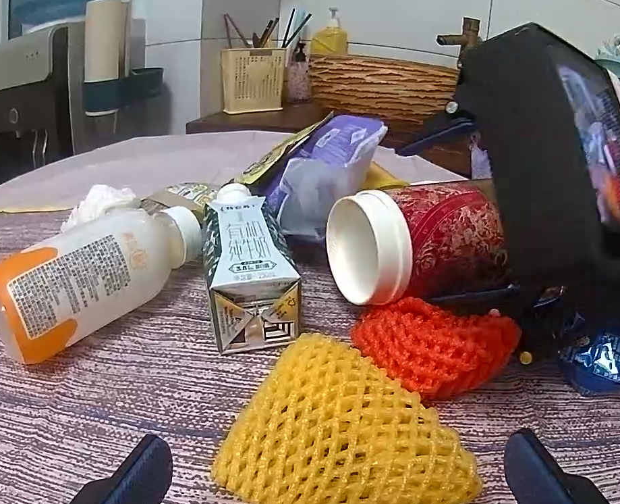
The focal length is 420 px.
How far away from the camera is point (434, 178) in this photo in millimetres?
522

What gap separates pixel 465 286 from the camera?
212 millimetres

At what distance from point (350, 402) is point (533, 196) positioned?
106 mm

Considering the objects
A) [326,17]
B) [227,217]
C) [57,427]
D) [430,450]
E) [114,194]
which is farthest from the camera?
[326,17]

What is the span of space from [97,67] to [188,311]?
26.04 inches

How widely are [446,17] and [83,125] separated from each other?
93.3cm

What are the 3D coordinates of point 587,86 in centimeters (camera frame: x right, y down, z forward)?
(7.8, -5.2, 9.4)

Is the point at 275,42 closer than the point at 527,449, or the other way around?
the point at 527,449

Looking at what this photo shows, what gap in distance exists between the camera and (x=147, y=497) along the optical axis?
85mm

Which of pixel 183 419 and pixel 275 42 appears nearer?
pixel 183 419

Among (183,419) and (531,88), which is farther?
(183,419)

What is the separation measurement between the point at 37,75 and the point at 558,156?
0.860 meters

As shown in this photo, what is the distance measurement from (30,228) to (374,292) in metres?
0.356

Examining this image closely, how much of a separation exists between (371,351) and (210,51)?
86.7 centimetres

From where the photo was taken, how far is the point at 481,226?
0.703 feet

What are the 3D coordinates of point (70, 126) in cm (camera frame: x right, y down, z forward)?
(-47.5, -26.6, 70.3)

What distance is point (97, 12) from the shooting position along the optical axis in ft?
1.987

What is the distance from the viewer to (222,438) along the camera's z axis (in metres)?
0.169

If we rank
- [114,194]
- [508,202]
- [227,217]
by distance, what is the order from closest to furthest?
[508,202], [227,217], [114,194]

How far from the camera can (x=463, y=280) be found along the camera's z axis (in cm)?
21.1

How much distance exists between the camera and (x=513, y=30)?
0.101 metres

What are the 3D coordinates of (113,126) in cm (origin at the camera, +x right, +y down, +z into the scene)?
(-39.7, -26.5, 74.9)

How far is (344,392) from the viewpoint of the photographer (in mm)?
163
